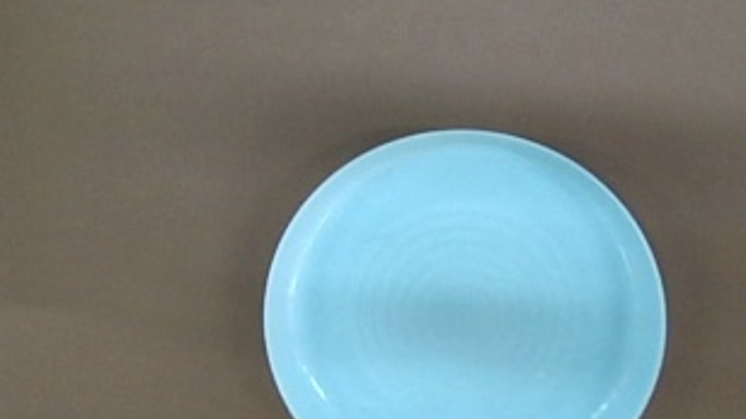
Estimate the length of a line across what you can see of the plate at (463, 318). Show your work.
Actual size ≈ 18.5 cm
Opposite edges: (265, 320), (664, 320)
Size in the image = 664 - 265 = 399 px
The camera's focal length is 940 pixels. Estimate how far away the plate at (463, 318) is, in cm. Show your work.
Depth = focal length * actual size / size in the image = 940 * 18.5 / 399 = 43.6 cm
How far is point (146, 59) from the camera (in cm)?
42.7
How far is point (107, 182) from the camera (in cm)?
44.1
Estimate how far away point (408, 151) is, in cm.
42.1
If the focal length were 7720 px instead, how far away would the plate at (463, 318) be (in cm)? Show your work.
Depth = focal length * actual size / size in the image = 7720 * 18.5 / 399 = 357.9 cm
